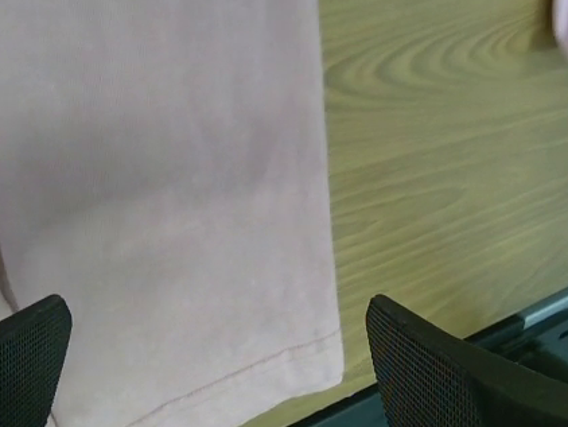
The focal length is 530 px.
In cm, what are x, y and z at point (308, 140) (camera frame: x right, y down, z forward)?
(1.0, -3.1, 23.0)

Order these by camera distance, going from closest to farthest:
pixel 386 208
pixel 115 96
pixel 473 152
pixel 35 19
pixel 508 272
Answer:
pixel 35 19
pixel 115 96
pixel 386 208
pixel 473 152
pixel 508 272

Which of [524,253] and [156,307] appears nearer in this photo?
[156,307]

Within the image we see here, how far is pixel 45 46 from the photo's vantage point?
0.519ft

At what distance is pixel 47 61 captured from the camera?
160mm

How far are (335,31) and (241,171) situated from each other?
68mm

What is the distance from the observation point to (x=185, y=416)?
241 millimetres

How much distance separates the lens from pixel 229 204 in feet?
0.712

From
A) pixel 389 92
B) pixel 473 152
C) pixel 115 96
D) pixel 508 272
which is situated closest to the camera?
pixel 115 96

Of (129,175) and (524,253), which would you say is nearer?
(129,175)

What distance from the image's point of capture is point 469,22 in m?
0.260

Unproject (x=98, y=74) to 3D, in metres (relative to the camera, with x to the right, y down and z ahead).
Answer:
(-0.061, -0.045, 0.170)

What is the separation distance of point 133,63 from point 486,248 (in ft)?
0.822

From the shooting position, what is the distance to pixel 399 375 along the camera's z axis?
12.2 cm

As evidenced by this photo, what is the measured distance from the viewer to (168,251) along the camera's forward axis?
0.208 meters

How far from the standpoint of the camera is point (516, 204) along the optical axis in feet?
1.113

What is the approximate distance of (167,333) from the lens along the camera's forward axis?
0.727 ft

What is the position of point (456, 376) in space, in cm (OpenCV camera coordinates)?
(2.9, 2.8, 9.1)

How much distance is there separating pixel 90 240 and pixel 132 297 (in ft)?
0.103

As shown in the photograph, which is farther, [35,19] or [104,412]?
[104,412]

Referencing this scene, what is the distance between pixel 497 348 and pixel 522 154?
14.1 cm

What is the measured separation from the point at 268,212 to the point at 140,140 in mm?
67

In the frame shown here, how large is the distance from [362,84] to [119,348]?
153mm
